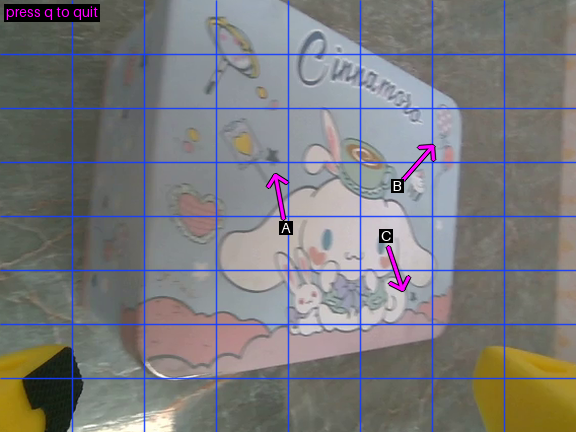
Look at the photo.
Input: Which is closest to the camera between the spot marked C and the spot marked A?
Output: The spot marked A
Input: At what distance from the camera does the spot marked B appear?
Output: Approx. 0.204 m
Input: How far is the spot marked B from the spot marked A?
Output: Approx. 0.104 m
